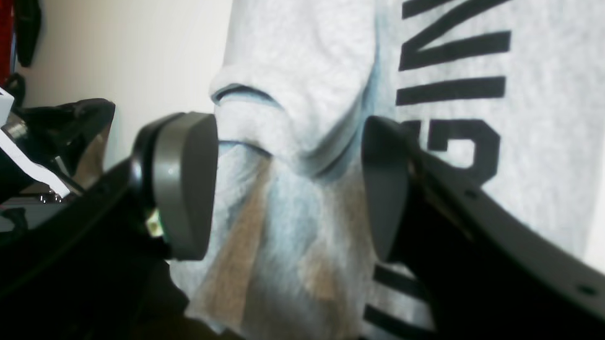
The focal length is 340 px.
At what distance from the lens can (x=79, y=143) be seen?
344 mm

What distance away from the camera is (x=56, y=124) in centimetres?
32.2

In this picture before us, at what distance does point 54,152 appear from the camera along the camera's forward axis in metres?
0.31

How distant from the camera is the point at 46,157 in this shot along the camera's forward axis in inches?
11.92

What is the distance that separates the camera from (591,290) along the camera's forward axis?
5.3cm

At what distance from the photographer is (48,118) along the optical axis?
32.0cm
